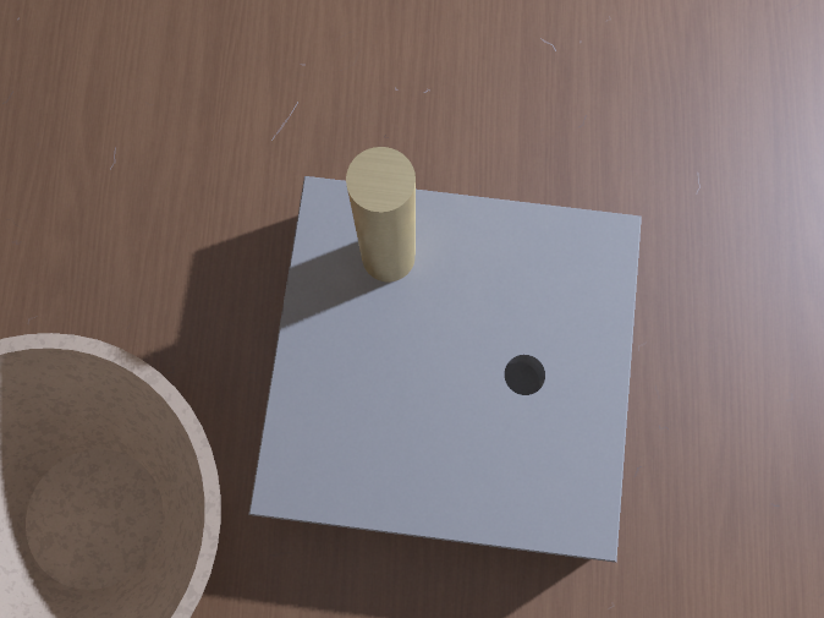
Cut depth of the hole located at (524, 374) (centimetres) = 1.5
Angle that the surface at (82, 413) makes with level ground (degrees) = 58
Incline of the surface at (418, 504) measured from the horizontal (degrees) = 0
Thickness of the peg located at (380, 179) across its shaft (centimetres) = 1.8
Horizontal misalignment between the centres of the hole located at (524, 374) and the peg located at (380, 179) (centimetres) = 6.1
